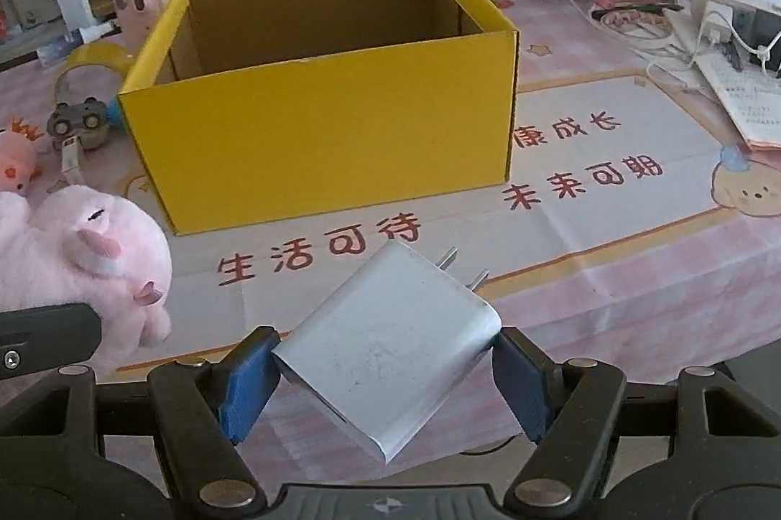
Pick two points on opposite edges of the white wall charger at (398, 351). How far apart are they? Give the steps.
True size ≈ 3.8 cm
Opposite edges: (336, 291), (447, 397)
Size in pixels = sqrt((447 - 336)^2 + (397 - 291)^2) = 153 px
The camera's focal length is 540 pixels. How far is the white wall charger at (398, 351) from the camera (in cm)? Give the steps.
Distance = focal length * true size / size in pixels = 540 * 3.8 / 153 = 13.4 cm
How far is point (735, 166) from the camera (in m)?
0.380
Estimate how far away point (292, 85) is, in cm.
30.8
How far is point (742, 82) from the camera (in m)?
0.457
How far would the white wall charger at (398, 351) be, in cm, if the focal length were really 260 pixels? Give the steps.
Distance = focal length * true size / size in pixels = 260 * 3.8 / 153 = 6.5 cm
